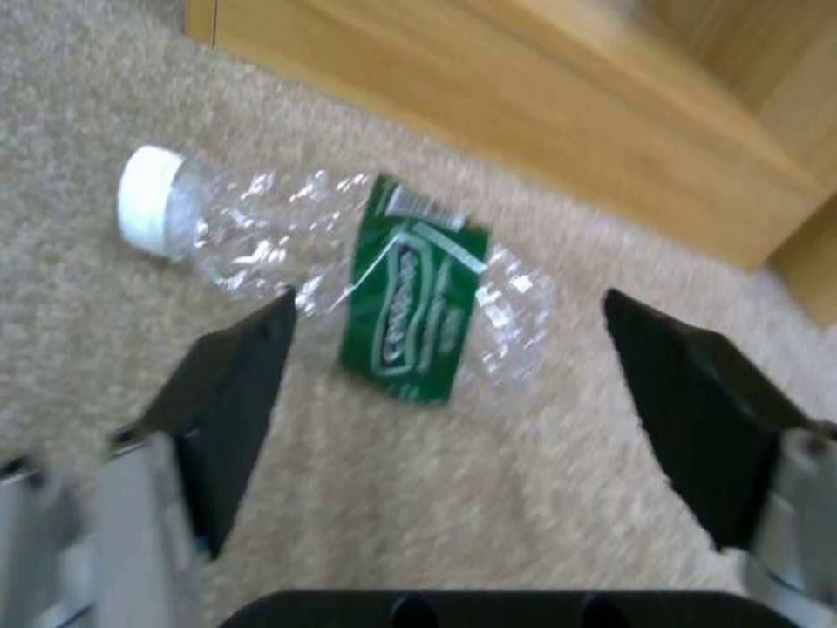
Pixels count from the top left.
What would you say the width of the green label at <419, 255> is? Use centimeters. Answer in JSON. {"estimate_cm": 4.6}
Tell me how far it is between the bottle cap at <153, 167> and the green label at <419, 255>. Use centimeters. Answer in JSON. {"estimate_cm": 10.2}
